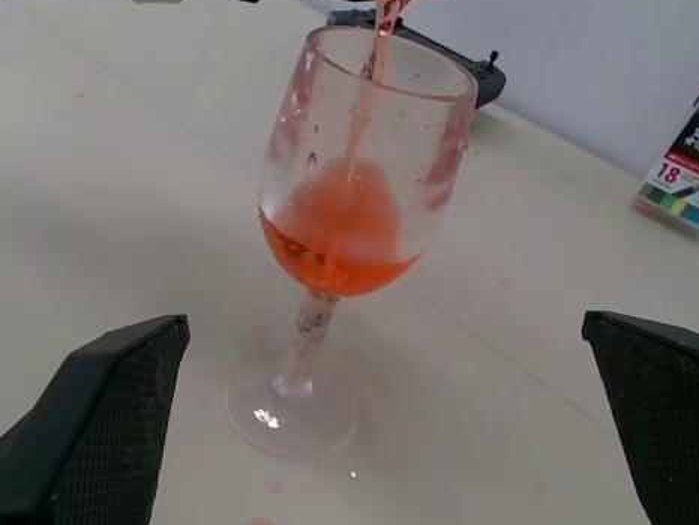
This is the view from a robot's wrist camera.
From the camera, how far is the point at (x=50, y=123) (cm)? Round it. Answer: Around 43cm.
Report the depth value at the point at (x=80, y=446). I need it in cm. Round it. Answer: I'd say 6cm.
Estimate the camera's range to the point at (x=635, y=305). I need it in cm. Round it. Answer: I'd say 44cm.
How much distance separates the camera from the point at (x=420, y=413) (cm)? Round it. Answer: 30cm, roughly.
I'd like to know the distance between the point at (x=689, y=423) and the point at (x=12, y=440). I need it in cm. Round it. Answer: About 8cm, straight-line.
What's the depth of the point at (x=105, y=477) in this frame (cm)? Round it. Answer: 7cm.
